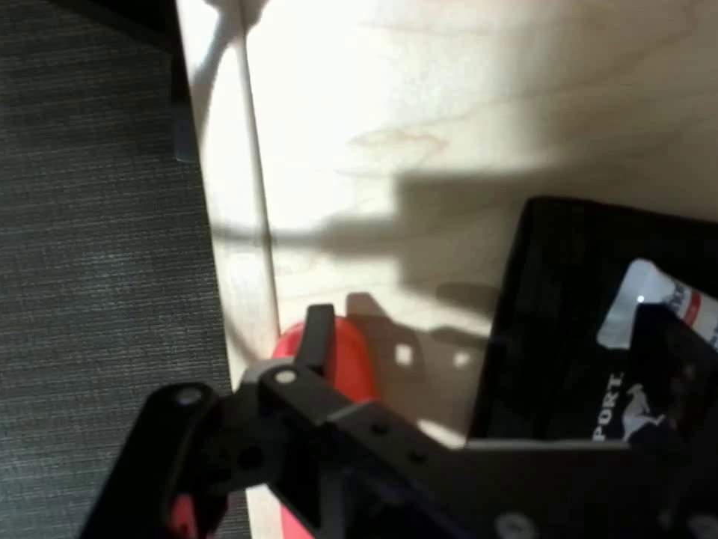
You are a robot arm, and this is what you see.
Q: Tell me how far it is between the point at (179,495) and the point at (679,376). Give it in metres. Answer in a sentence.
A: distance from the point at (179,495) to the point at (679,376) is roughly 0.117 meters
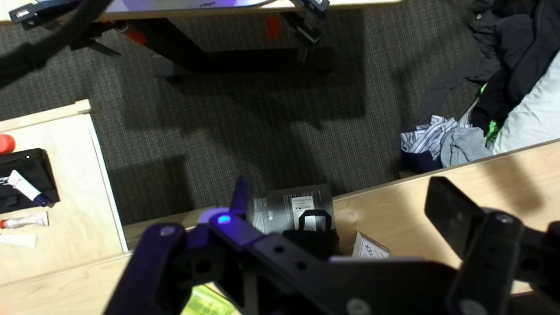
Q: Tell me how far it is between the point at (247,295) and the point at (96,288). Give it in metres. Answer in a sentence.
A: distance from the point at (247,295) to the point at (96,288) is roughly 0.559 meters
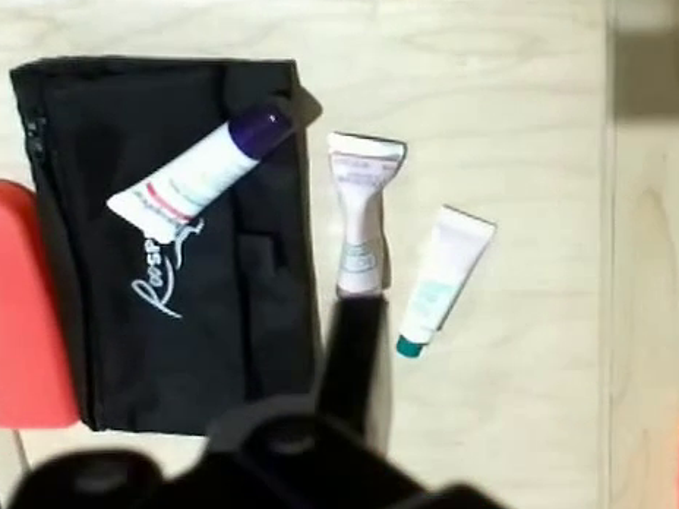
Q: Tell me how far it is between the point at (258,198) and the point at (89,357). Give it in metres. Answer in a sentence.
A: distance from the point at (258,198) to the point at (89,357) is roughly 0.102 meters
